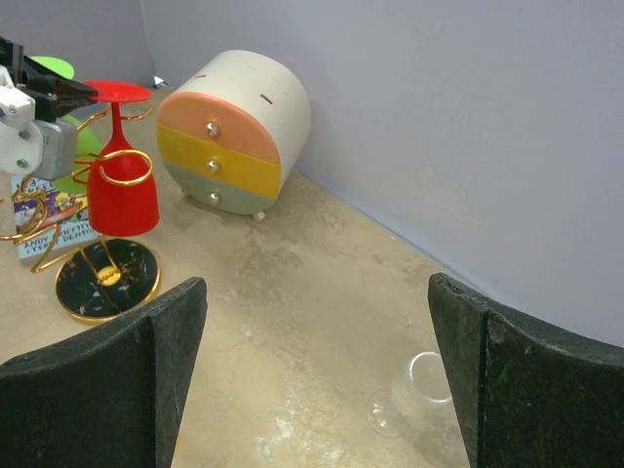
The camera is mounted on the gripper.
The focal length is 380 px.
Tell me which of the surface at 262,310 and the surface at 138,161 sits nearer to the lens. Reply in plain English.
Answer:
The nearer one is the surface at 138,161.
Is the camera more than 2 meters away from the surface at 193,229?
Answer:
no
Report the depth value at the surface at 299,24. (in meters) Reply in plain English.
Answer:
I'd say 0.668 meters.
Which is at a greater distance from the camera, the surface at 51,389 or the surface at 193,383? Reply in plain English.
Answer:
Looks like the surface at 193,383.
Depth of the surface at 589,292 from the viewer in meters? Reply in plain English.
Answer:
The surface at 589,292 sits about 0.637 meters away.
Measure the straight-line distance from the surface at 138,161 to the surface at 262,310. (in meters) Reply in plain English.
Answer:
roughly 0.312 meters
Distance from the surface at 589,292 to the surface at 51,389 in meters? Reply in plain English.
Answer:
~0.765 meters
